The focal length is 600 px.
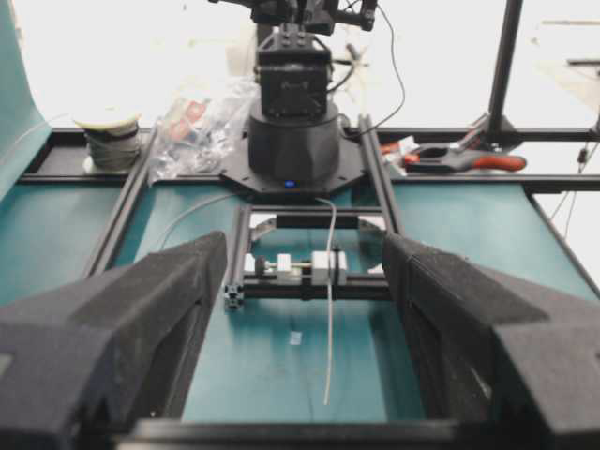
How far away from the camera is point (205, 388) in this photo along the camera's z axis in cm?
50.4

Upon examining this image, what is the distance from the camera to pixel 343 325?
57.2 cm

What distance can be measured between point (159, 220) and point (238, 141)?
0.221 meters

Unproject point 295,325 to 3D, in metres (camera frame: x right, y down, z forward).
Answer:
(0.005, 0.101, 0.573)

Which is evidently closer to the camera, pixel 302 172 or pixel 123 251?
pixel 123 251

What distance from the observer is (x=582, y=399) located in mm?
87

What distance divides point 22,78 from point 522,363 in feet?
3.075

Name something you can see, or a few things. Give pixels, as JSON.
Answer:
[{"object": "wire", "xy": [330, 318]}]

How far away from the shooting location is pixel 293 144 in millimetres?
764

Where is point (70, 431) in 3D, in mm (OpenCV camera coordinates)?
(-32, 30, 86)

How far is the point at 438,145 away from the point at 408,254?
0.816 meters

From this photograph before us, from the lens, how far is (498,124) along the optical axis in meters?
0.960

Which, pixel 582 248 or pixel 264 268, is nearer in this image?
pixel 264 268

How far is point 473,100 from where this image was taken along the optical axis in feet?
3.811

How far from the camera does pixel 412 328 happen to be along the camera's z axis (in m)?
0.141

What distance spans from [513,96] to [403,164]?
435mm

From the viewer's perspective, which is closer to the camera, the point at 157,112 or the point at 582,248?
the point at 582,248

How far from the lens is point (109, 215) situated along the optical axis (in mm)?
756
